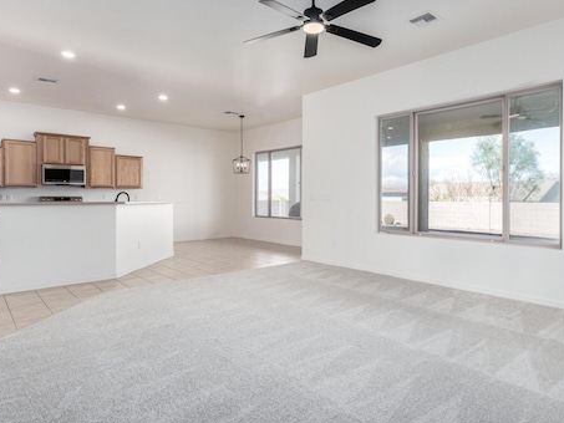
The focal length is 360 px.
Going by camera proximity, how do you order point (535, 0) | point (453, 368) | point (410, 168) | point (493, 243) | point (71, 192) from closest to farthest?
point (453, 368) < point (535, 0) < point (493, 243) < point (410, 168) < point (71, 192)

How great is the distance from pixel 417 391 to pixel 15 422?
227 cm

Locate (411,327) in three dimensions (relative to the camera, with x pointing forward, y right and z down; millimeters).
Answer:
(3309, 1199, 1065)

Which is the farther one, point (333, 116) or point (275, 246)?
point (275, 246)

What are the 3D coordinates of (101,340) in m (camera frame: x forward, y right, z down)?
(3.16, -1.50, 1.07)

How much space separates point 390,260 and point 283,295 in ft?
6.42

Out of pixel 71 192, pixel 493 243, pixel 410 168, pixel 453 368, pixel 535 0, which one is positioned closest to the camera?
pixel 453 368

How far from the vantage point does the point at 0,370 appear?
2.65m

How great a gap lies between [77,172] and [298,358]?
694 cm

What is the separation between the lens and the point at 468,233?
4.78 metres

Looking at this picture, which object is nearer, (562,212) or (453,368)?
(453,368)

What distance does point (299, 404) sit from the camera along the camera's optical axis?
2.14 metres

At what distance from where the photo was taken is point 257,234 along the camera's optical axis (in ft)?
33.2

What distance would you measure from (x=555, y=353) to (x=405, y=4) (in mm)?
3341

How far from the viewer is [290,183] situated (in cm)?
927

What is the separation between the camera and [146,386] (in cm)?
238

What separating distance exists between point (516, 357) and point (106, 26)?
5.04 metres

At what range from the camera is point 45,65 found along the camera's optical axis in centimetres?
523

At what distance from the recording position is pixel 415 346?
2.90m

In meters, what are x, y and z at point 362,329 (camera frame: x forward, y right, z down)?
(3.29, 0.74, 1.06)

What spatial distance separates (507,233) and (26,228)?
6051mm

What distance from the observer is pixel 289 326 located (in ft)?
11.1

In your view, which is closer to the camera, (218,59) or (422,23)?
(422,23)
